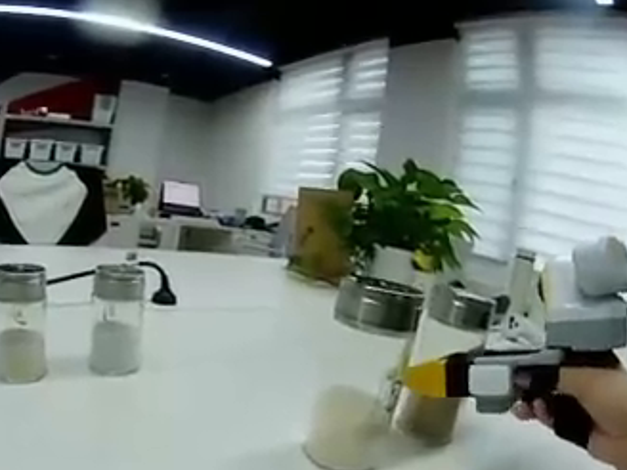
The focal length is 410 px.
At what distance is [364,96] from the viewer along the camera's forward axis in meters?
3.37

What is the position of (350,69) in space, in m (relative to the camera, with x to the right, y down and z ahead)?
(0.390, -1.531, 3.513)

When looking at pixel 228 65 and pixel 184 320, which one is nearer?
pixel 184 320

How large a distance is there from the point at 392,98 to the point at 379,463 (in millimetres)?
3164

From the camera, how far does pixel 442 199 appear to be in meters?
0.99

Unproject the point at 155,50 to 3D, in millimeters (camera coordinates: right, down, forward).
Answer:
(-1736, -2306, 4247)

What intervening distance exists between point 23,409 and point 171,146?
5119 millimetres

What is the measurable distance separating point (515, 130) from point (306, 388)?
2563 millimetres

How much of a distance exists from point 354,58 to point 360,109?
0.56 meters

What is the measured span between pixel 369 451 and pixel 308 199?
0.94m

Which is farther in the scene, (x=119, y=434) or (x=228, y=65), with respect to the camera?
(x=228, y=65)

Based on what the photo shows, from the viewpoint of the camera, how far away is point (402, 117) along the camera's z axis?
3.01m

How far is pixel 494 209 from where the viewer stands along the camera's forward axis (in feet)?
8.02

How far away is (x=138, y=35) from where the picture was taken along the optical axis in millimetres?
3843

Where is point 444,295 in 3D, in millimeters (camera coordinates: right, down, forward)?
(104, 43, 306)

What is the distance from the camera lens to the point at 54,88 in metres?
3.96

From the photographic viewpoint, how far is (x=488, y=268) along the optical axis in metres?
2.44

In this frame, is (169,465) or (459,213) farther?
(459,213)

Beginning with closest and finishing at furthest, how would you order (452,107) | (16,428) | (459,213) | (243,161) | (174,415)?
(16,428), (174,415), (459,213), (452,107), (243,161)

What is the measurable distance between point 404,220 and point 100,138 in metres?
4.41

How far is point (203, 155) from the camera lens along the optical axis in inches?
205.50

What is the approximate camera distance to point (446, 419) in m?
0.29

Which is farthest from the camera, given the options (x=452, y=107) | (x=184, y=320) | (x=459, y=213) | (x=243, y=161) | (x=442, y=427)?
(x=243, y=161)
